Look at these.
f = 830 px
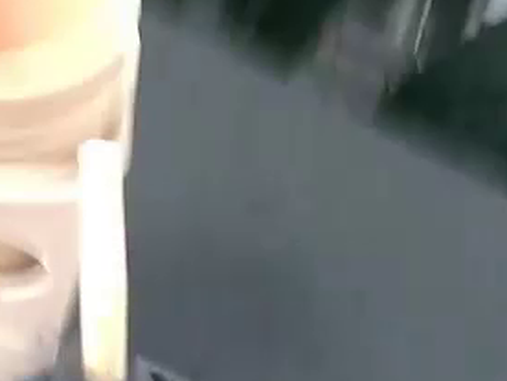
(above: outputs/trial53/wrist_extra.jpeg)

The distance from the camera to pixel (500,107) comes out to 1172mm.
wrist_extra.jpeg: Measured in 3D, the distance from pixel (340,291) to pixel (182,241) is 78mm.
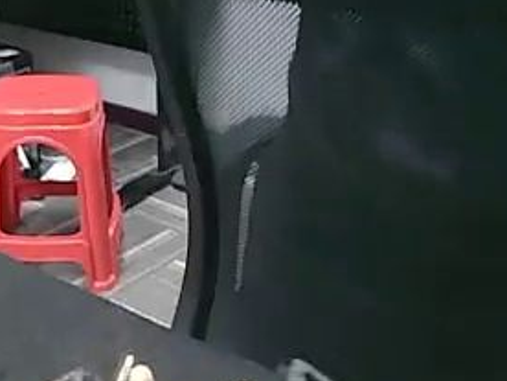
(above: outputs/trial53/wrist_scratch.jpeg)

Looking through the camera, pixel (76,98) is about 1501mm away.
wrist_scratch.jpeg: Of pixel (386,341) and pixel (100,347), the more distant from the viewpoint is pixel (386,341).
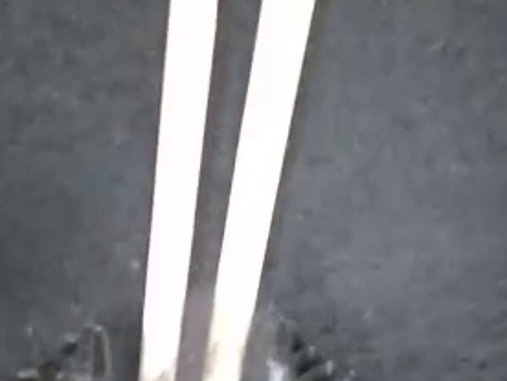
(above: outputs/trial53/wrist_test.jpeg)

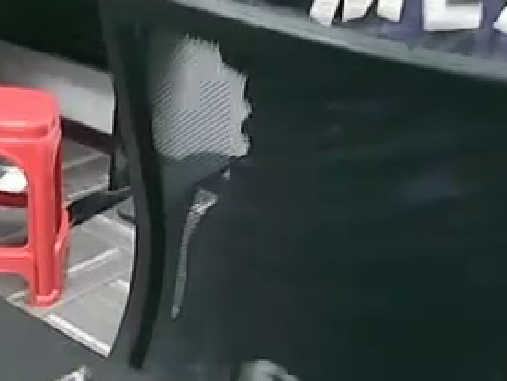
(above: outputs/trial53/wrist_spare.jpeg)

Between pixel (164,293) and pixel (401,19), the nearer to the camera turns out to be pixel (401,19).
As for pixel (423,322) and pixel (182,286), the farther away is pixel (182,286).
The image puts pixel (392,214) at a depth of 626mm.
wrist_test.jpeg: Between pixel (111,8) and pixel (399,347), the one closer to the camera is pixel (111,8).
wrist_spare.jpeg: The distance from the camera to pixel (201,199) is 728mm.
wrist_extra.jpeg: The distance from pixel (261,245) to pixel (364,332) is 62mm.
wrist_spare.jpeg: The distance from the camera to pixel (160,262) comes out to 774mm.
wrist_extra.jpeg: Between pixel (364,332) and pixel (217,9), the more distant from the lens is pixel (217,9).
